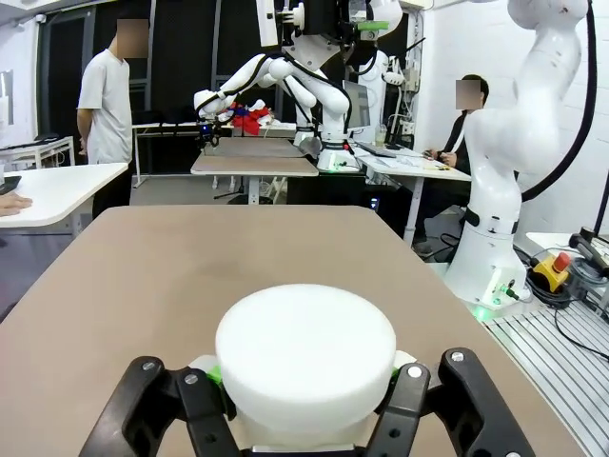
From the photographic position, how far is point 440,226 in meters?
2.898

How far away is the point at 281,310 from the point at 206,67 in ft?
14.982

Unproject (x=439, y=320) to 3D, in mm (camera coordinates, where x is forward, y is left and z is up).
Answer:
(382, -163, -102)

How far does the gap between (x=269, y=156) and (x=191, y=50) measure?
2.993 metres

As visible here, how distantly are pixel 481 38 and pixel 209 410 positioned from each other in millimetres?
3883

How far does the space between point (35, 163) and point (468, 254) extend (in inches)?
154.27

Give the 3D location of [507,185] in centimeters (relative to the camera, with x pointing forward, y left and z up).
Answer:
(57.9, -39.5, 9.7)

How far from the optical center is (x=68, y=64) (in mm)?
3696

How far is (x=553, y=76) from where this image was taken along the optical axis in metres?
0.470

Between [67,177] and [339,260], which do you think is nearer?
[339,260]

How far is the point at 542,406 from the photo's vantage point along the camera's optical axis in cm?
24.4

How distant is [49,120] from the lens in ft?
12.959

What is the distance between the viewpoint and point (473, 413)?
8.1 centimetres

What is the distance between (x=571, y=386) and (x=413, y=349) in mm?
381

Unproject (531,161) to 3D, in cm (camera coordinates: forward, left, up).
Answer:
(48.7, -38.9, 12.6)

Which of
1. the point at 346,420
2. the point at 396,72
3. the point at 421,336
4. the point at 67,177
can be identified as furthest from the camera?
the point at 396,72

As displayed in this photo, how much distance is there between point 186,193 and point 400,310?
366.1 cm

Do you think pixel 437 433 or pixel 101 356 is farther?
pixel 101 356

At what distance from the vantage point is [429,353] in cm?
32.7

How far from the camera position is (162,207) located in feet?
2.277

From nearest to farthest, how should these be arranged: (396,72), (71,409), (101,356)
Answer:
(71,409), (101,356), (396,72)

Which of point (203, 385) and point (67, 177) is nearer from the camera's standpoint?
point (203, 385)

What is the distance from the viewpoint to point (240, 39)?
151.64 inches
